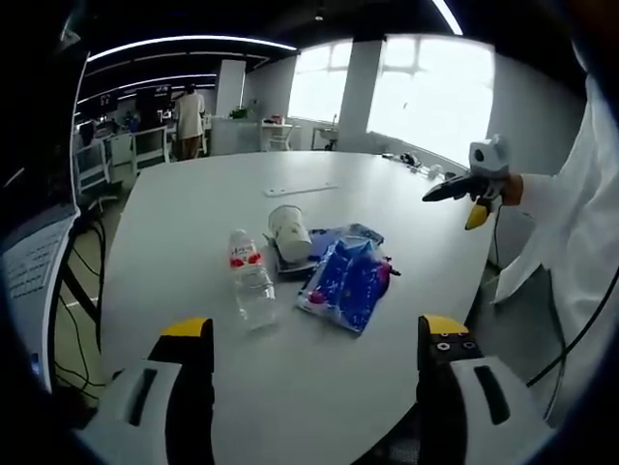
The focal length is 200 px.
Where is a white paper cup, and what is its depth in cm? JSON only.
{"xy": [293, 241], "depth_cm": 31.1}
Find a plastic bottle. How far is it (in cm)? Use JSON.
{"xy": [254, 291], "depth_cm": 24.1}
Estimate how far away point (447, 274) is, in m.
0.387
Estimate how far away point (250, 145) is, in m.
1.559
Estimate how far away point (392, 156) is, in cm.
176.9
